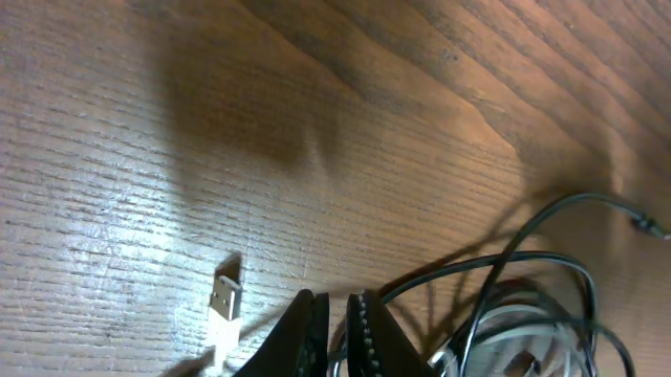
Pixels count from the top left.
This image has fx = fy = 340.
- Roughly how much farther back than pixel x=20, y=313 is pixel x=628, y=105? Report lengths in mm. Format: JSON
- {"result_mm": 58}
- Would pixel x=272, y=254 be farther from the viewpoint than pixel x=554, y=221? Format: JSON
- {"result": false}
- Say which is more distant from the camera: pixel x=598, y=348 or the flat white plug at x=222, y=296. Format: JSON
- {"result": "pixel x=598, y=348"}
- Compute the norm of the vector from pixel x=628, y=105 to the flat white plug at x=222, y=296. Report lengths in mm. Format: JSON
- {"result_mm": 214}
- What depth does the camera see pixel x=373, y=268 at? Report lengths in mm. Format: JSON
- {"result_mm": 152}
